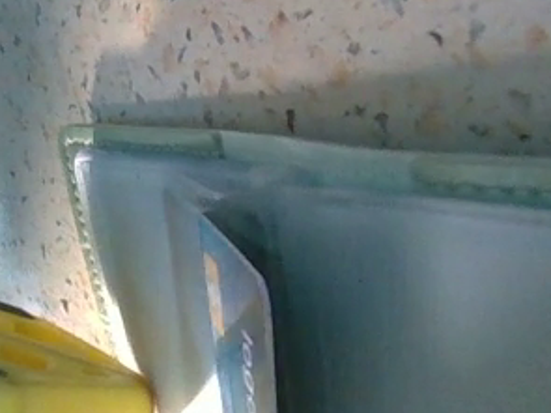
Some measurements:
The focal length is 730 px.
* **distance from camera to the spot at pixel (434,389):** 10.3 cm.
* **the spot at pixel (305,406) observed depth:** 12.5 cm.
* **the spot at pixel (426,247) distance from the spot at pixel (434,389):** 2.1 cm.
